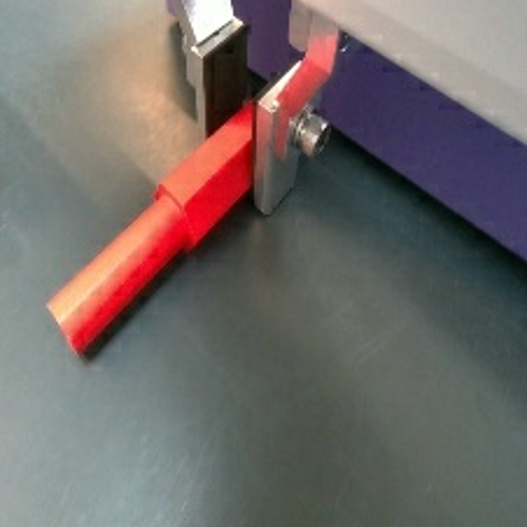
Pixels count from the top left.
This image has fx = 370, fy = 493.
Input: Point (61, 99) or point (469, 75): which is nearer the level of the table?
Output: point (61, 99)
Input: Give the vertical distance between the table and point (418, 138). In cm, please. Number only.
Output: 1.9
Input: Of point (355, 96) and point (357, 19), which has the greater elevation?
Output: point (357, 19)
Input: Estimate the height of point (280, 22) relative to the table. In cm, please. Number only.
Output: 2.8
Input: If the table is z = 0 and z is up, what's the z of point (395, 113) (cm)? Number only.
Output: 2.2
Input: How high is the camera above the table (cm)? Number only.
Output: 11.0
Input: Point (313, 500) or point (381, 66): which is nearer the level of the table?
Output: point (313, 500)
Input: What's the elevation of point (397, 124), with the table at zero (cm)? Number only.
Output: 1.9
